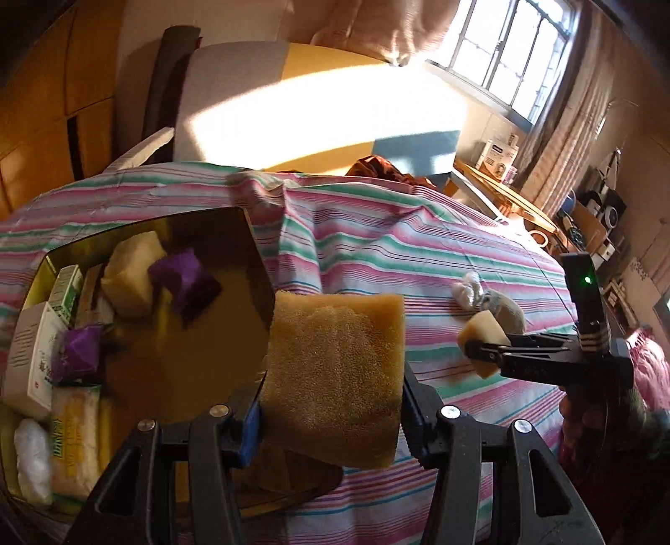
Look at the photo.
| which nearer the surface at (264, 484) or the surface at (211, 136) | surface at (264, 484) |
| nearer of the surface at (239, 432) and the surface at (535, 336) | surface at (239, 432) |
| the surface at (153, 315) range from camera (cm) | 20.8 |
